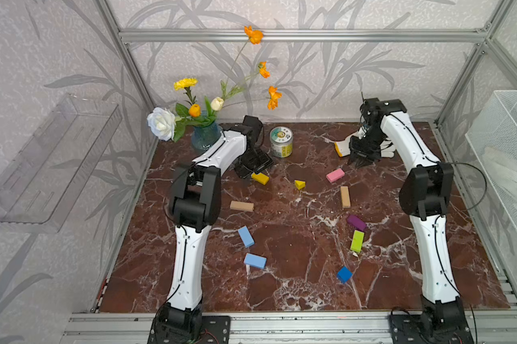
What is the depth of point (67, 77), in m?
0.772
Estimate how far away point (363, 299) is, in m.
0.807
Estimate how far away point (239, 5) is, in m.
0.908
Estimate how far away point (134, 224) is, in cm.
94.9
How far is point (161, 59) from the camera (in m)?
1.048
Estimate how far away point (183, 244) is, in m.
0.625
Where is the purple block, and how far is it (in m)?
(358, 222), 0.948 m
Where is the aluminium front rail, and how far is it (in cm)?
(496, 332), 76.6 cm
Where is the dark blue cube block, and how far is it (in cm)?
(344, 274), 84.2 cm
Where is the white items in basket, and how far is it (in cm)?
(507, 172), 78.8 cm
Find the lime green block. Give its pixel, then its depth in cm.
(356, 244), 89.4 cm
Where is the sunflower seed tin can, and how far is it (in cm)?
(282, 137), 107.0 cm
